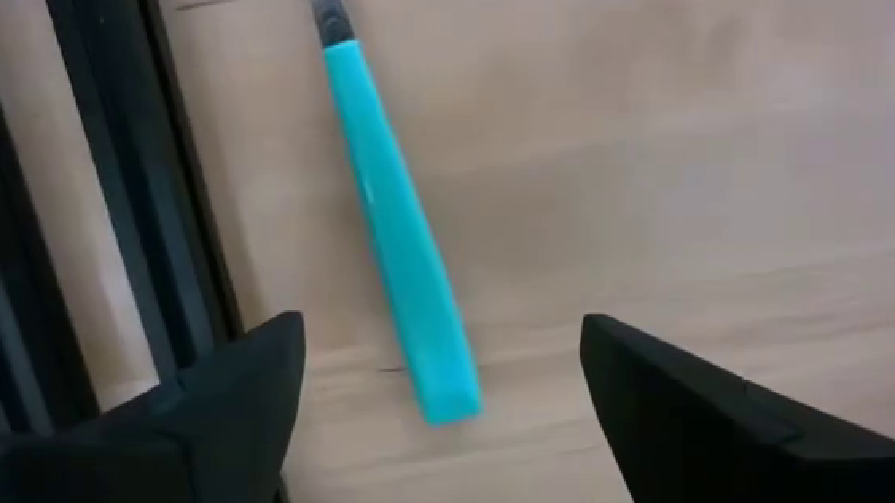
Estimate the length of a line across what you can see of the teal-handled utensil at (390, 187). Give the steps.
Actual size ≈ 1.6 cm
Edges: (359, 197), (413, 180)
Size in pixels = sqrt((413 - 359)^2 + (197 - 180)^2) = 57 px
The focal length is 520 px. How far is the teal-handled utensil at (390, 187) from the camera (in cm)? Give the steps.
Depth = focal length * actual size / size in pixels = 520 * 1.6 / 57 = 14.6 cm
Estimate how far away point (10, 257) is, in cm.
14.7
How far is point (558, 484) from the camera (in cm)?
17.0
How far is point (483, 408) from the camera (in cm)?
16.5
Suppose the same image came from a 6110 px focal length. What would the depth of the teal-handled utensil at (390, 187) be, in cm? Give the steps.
Depth = focal length * actual size / size in pixels = 6110 * 1.6 / 57 = 171.5 cm
